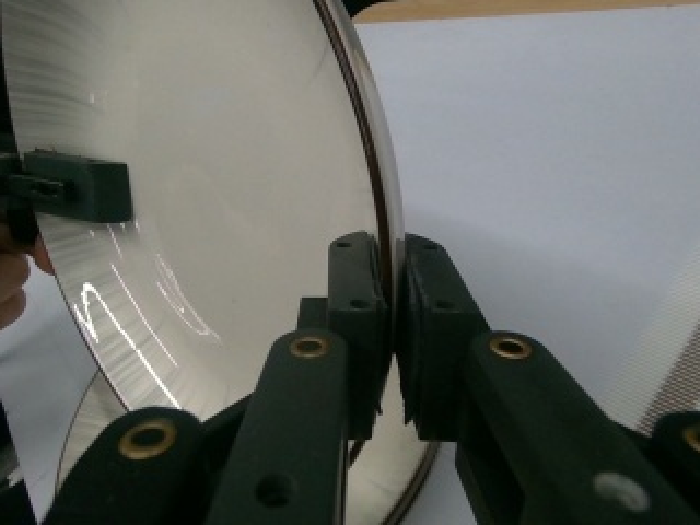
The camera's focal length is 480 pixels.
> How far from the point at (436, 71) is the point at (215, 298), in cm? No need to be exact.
31 centimeters.
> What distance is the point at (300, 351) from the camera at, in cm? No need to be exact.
7 centimeters.
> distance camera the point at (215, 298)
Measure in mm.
173 millimeters.
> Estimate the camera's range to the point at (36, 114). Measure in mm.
189 millimeters.
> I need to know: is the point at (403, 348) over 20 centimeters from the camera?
No.
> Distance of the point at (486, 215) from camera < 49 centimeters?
Yes.
